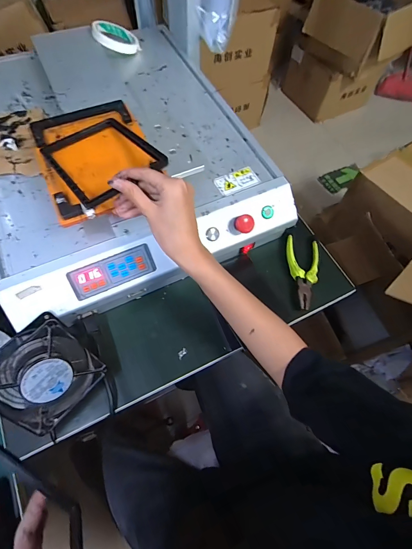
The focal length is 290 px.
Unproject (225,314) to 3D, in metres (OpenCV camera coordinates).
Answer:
(0.026, 0.053, 0.388)

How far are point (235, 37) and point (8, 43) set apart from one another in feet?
3.322

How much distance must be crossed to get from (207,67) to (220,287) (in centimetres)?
143.7

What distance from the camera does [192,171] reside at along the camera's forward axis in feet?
1.445

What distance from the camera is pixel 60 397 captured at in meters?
0.400

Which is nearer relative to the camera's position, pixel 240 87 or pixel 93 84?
pixel 93 84

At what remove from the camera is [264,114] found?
1.823m

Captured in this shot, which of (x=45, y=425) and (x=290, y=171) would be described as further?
(x=290, y=171)

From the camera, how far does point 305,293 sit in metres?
0.502

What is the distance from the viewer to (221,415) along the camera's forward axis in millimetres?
600

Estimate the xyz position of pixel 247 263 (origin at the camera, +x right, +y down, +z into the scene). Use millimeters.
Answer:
(77, -20, 544)

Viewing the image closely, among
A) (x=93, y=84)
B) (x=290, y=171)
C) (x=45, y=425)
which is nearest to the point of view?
(x=45, y=425)

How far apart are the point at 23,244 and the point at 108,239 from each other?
119mm

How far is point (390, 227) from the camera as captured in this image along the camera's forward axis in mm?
917

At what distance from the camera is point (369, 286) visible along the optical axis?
0.884 m

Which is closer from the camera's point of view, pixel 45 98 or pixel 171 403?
pixel 45 98

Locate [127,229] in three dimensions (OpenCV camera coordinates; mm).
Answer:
(-112, -65, 422)

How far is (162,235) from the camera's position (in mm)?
341

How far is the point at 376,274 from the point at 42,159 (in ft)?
2.807

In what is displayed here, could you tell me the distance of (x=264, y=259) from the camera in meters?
0.551

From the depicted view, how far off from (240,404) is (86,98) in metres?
0.634

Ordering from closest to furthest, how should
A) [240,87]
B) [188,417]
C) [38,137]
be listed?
[38,137], [188,417], [240,87]

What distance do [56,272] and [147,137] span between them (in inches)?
9.60
